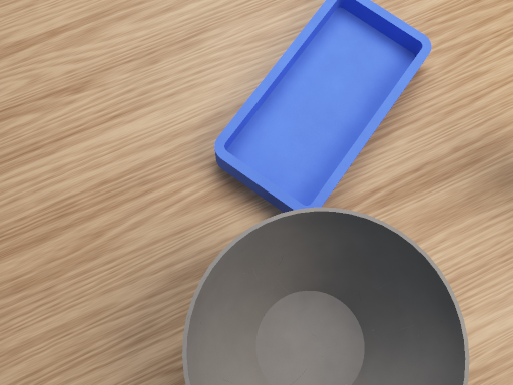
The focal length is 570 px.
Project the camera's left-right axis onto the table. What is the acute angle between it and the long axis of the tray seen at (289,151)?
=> 54°.
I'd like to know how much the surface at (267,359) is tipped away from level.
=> 0°.
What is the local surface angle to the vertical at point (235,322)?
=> 38°.
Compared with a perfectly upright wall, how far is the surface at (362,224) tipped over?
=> 13°.
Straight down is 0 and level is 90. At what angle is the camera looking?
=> 14°.
